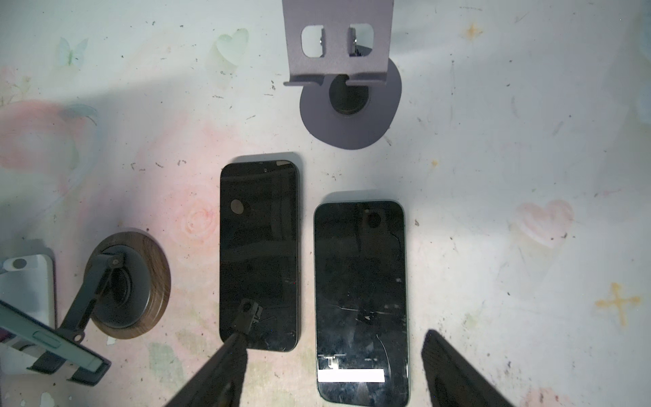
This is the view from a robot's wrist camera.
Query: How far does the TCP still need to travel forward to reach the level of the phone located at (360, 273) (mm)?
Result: 79 mm
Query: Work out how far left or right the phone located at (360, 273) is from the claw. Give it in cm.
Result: Right by 2.4 cm
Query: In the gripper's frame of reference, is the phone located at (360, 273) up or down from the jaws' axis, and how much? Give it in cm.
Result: Down by 3.5 cm
